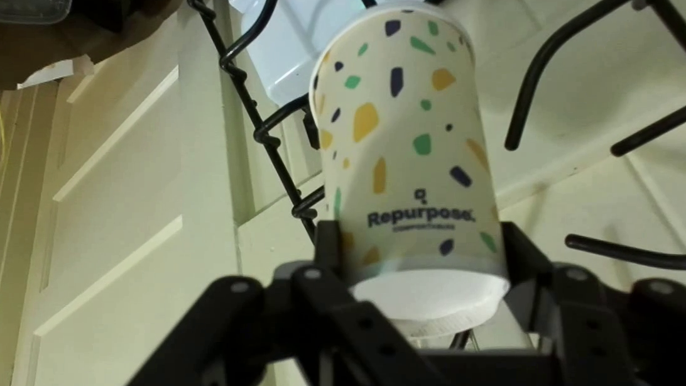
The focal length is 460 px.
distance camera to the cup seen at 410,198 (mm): 145
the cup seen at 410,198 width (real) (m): 0.058
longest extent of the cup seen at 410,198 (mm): 128
